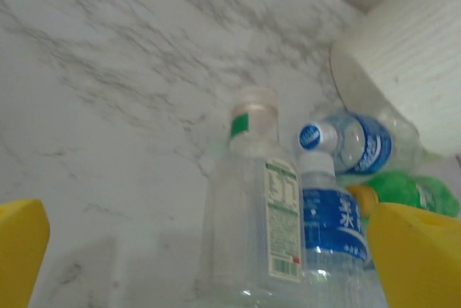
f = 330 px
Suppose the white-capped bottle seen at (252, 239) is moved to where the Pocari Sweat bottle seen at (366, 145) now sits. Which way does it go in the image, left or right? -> right
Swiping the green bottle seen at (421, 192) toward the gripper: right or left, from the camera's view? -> left
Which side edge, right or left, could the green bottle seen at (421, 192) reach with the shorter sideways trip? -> right
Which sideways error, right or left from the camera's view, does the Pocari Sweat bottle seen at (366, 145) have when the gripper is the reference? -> right
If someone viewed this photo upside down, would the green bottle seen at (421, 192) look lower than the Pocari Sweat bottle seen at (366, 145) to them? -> no
